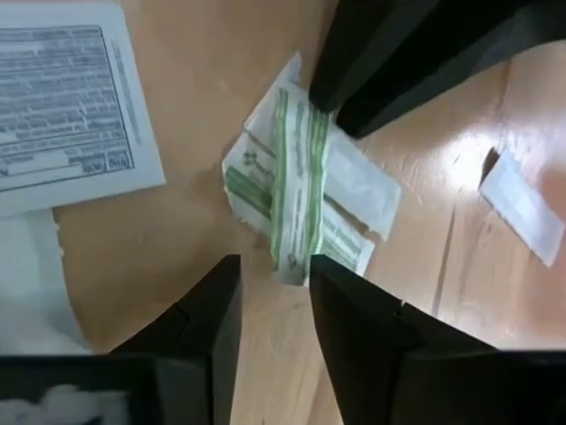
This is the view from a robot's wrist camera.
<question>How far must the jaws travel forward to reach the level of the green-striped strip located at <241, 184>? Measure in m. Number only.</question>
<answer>0.011</answer>
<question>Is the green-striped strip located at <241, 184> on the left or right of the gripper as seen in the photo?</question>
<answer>left</answer>
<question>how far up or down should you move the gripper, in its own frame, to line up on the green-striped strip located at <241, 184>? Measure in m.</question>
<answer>up by 0.024</answer>
